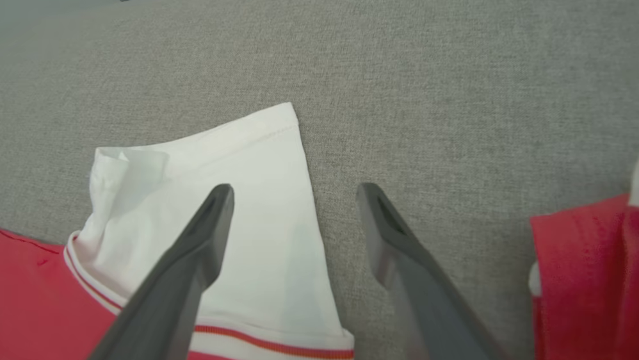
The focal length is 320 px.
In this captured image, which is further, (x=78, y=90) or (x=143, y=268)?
(x=78, y=90)

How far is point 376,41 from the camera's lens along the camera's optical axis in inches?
7.06

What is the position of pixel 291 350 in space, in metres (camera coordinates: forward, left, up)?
(0.126, 0.011, -0.066)

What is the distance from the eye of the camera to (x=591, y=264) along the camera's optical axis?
0.094 m

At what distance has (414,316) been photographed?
72 mm

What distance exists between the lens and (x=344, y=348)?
0.401 ft

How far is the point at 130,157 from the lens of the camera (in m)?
0.153

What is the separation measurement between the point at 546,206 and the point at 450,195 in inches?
1.37

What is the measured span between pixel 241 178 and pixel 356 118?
0.218ft

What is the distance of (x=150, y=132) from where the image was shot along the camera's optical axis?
0.191 m

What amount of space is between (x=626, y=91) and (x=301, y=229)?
0.498 feet

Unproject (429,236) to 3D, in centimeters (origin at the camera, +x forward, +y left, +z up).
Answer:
(13.9, -4.5, -2.3)

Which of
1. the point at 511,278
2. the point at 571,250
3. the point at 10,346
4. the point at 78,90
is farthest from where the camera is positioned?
the point at 78,90

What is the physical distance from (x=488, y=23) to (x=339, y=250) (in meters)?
0.139

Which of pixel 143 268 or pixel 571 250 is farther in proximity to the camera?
pixel 143 268

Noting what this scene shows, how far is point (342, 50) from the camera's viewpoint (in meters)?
0.182

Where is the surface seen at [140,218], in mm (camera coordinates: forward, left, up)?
(154, 92, -20)

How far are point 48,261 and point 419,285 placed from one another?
7.82 inches

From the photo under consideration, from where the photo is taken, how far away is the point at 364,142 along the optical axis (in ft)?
0.522

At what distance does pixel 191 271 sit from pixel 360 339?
86 mm

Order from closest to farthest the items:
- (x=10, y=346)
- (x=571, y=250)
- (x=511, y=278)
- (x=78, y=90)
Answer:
(x=571, y=250) < (x=511, y=278) < (x=10, y=346) < (x=78, y=90)

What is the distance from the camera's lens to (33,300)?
0.532 feet

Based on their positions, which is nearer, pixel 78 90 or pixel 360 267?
pixel 360 267
